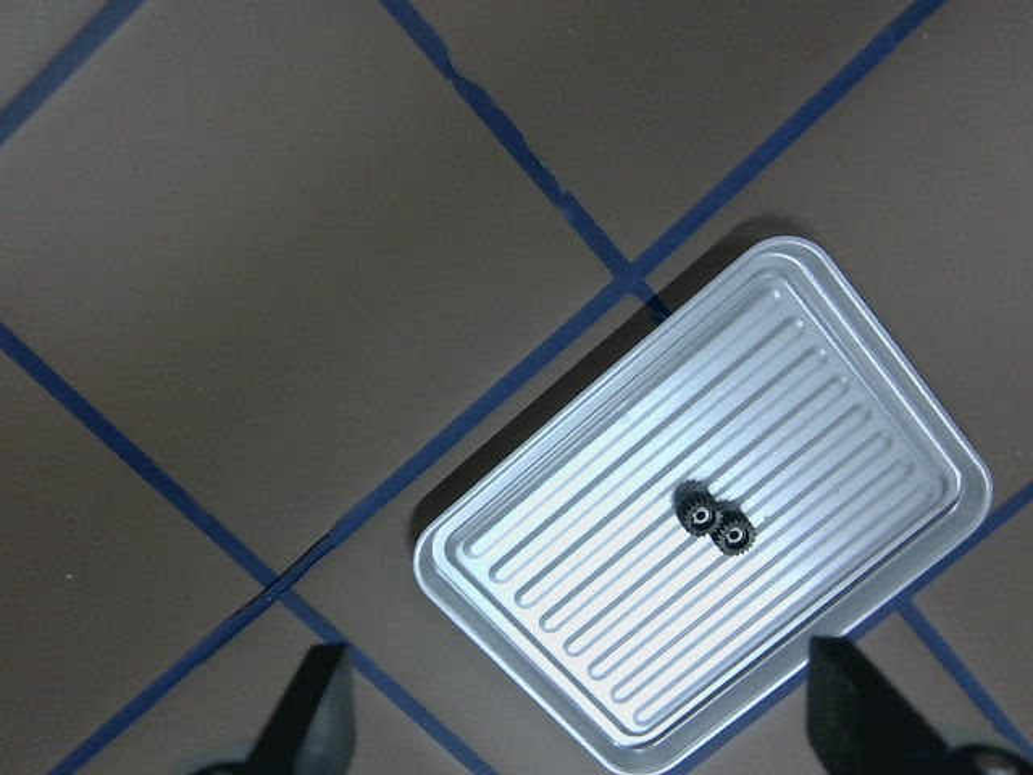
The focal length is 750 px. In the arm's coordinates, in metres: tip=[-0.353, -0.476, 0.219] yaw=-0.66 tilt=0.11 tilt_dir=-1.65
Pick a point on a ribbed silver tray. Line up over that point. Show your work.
Ribbed silver tray: at (772, 394)
Where the gripper would land: (517, 420)
Offset right in the picture ≈ 0.130 m
Offset up in the picture ≈ 0.011 m
Picture right, in the arm's axes = (cos(yaw), sin(yaw)) = (cos(-0.66), sin(-0.66)) = (0.790, -0.613)
Picture up, in the arm's axes = (-sin(yaw), cos(yaw)) = (0.613, 0.790)
Move = offset right × picture right + offset up × picture up = 0.130 × (0.790, -0.613) + 0.011 × (0.613, 0.790) = (0.109, -0.071) m
Target = tip + move = (-0.353, -0.476) + (0.109, -0.071) = (-0.244, -0.547) m
Length of the move = √(0.109² + (-0.071)²) = 0.130 m
Lined up to begin with (within 0.02 m)? 0.130 ≥ 0.02, so no
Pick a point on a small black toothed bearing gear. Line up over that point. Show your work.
Small black toothed bearing gear: at (694, 504)
Where the gripper would land: (517, 420)
Offset right in the picture ≈ 0.090 m
Offset up in the picture ≈ -0.044 m
Picture right, in the arm's axes = (cos(yaw), sin(yaw)) = (cos(-0.66), sin(-0.66)) = (0.790, -0.613)
Picture up, in the arm's axes = (-sin(yaw), cos(yaw)) = (0.613, 0.790)
Move = offset right × picture right + offset up × picture up = 0.090 × (0.790, -0.613) + (-0.044) × (0.613, 0.790) = (0.044, -0.090) m
Target = tip + move = (-0.353, -0.476) + (0.044, -0.090) = (-0.309, -0.566) m
Length of the move = √(0.044² + (-0.090)²) = 0.100 m
Lined up to begin with (within 0.02 m)? 0.100 ≥ 0.02, so no
